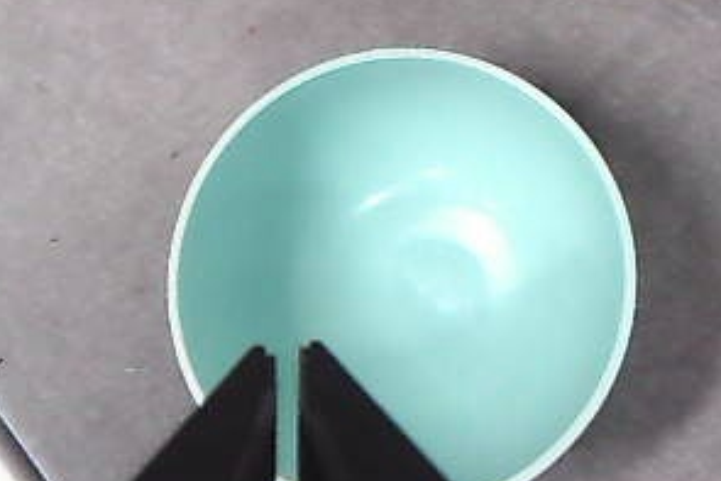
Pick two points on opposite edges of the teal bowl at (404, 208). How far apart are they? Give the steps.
Actual size ≈ 12.6 cm
Opposite edges: (169, 262), (633, 286)
Size in the image = √((633 - 169)² + (286 - 262)²) = 465 px
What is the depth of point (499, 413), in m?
0.305
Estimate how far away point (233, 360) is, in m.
0.315
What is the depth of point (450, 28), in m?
0.354
